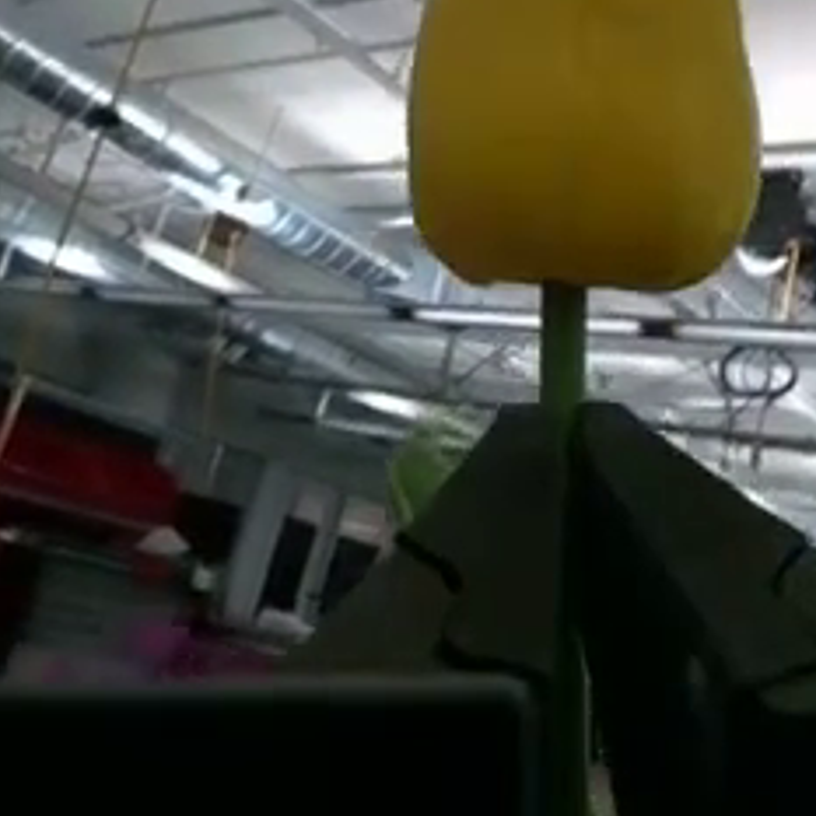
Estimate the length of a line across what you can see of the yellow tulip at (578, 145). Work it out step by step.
Actual size ≈ 3.3 cm
Endpoints: (408, 145), (758, 145)
Size in the image = 758 - 408 = 350 px
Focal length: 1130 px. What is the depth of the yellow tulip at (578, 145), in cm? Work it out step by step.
Depth = focal length * actual size / size in the image = 1130 * 3.3 / 350 = 10.7 cm
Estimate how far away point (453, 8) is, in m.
0.106
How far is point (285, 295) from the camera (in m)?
5.248
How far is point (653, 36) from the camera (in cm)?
10.1
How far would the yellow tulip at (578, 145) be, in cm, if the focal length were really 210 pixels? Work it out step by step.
Depth = focal length * actual size / size in the image = 210 * 3.3 / 350 = 2.0 cm
